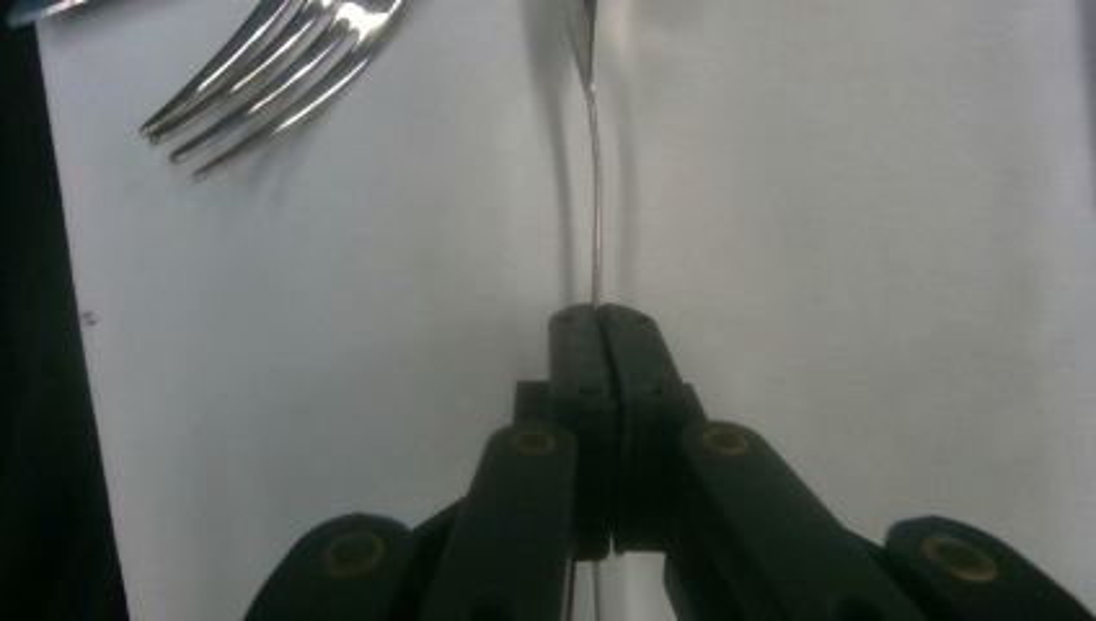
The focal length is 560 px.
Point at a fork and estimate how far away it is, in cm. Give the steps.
Position in the image: (316, 37)
Endpoints: (235, 32), (315, 109)
Apparent size = √((315 − 235)² + (109 − 32)²) = 111 px
Actual size ≈ 2.1 cm
Depth = focal length × actual size ÷ apparent size = 560 × 2.1 ÷ 111 = 10.6 cm
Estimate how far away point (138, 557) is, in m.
0.12
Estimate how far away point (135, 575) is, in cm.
11.8
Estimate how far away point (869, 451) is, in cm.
12.3
